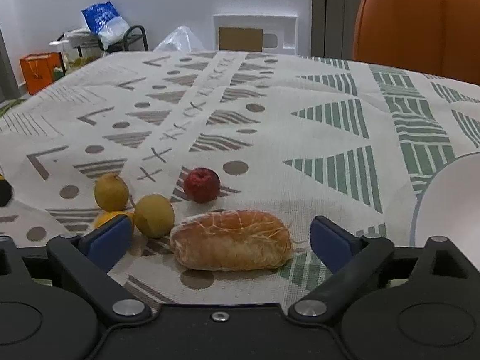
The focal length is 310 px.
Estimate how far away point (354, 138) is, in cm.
25.2
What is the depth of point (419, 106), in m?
0.29
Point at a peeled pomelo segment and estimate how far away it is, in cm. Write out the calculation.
Position in the image: (231, 240)
Opposite edges: (170, 242), (291, 239)
Apparent span = sqrt((291 - 170)^2 + (242 - 239)^2) = 121 px
True span: about 6.9 cm
Depth = focal length * true span / apparent span = 310 * 6.9 / 121 = 17.7 cm
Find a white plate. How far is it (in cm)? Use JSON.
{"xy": [469, 198], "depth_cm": 15.3}
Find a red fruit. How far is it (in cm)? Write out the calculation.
Position in the image: (202, 184)
Opposite edges: (183, 185), (220, 185)
Apparent span = 220 - 183 = 37 px
True span: about 2.5 cm
Depth = focal length * true span / apparent span = 310 * 2.5 / 37 = 20.9 cm
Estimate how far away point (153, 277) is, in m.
0.16
